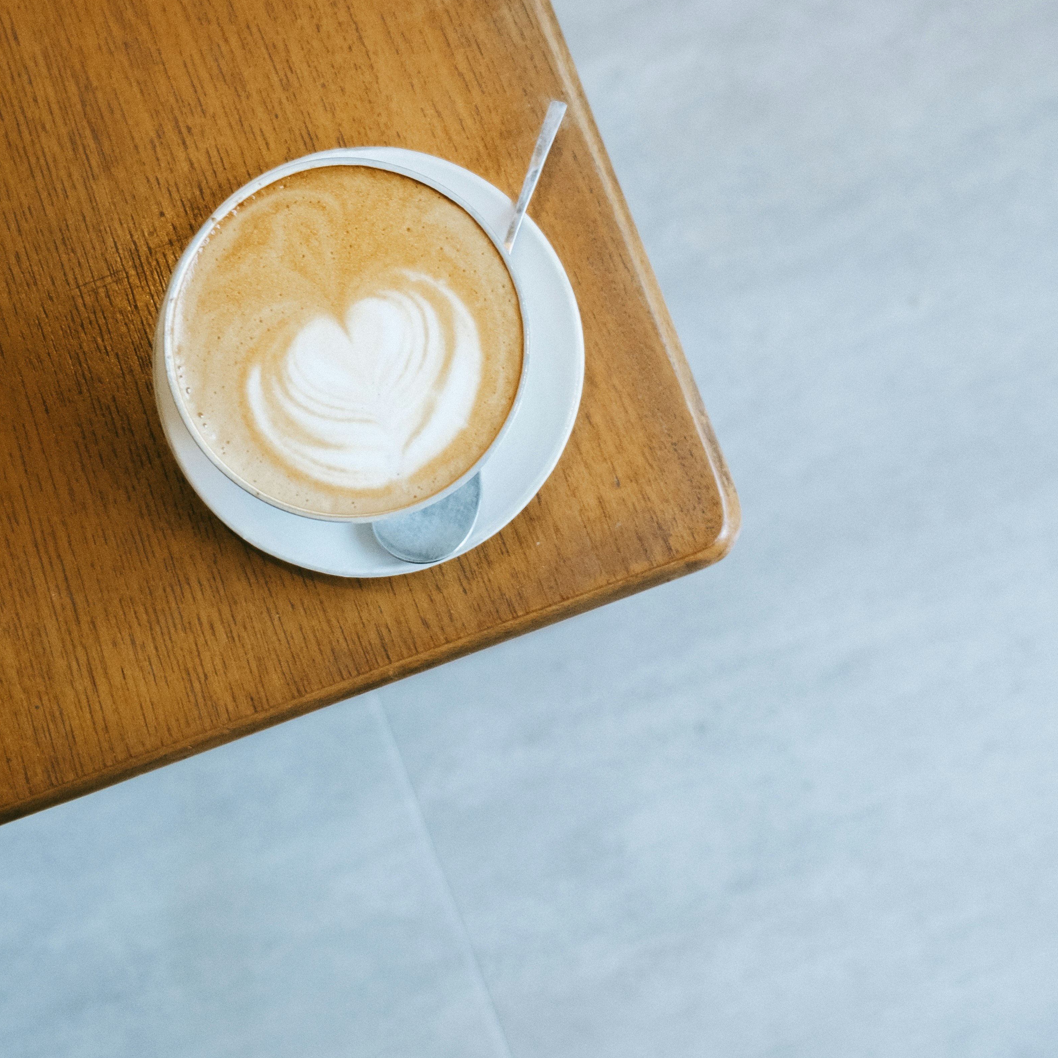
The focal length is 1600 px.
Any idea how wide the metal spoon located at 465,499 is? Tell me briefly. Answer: roughly 1.5 inches
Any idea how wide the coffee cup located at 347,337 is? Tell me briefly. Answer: roughly 4.3 inches
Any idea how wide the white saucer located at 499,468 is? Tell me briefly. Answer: roughly 5.0 inches
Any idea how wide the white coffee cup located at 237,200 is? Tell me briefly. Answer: roughly 4.3 inches
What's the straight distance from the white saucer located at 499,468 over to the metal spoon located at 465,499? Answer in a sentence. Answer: That's roughly 0.6 inches.
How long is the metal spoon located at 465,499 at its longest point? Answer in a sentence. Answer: My estimate is 5.9 inches.
